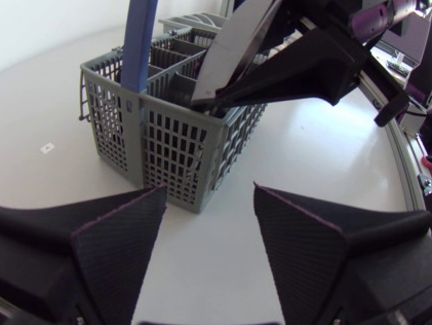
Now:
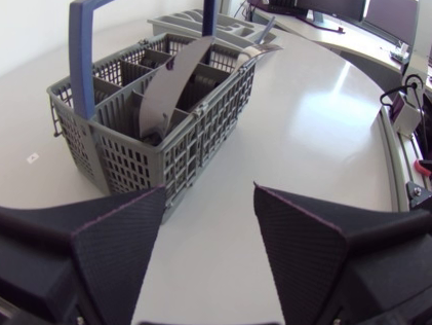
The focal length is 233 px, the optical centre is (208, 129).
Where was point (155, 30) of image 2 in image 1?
[165, 29]
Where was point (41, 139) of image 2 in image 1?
[57, 127]
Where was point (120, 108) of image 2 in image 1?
[163, 89]
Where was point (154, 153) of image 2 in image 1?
[217, 126]
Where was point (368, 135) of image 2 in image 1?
[377, 136]
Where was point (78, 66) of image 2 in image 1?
[140, 32]
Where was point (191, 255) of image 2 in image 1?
[232, 246]
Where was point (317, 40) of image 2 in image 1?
hidden
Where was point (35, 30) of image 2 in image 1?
[44, 22]
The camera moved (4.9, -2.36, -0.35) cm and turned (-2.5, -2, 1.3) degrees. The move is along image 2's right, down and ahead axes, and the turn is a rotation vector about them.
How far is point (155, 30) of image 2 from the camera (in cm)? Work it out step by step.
Same point in image 1: (165, 29)
Lens distortion: too large to triangulate
Depth ≈ 64.4 cm
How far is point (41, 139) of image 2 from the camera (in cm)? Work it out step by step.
Same point in image 1: (57, 127)
Lens distortion: too large to triangulate
Depth ≈ 29.5 cm
